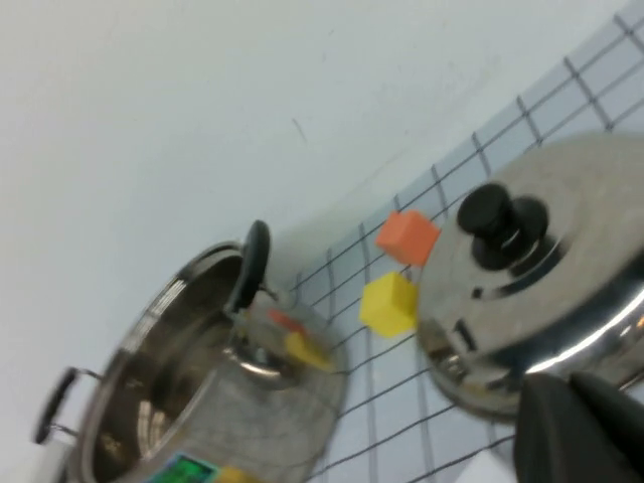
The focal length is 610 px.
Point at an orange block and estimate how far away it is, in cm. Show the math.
Pixel: (408, 235)
Edge pixels: (396, 259), (420, 213)
Span in pixels = sqrt((420 - 396)**2 + (259 - 213)**2) = 52 px
Actual span ~ 4.7 cm
Depth = focal length * actual span / span in pixels = 610 * 4.7 / 52 = 55.1 cm
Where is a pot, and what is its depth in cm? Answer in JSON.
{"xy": [204, 396], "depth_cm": 41.9}
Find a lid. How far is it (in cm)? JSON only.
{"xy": [535, 266], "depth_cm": 36.7}
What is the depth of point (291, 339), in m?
0.476
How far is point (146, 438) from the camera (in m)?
0.578
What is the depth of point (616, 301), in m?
0.328
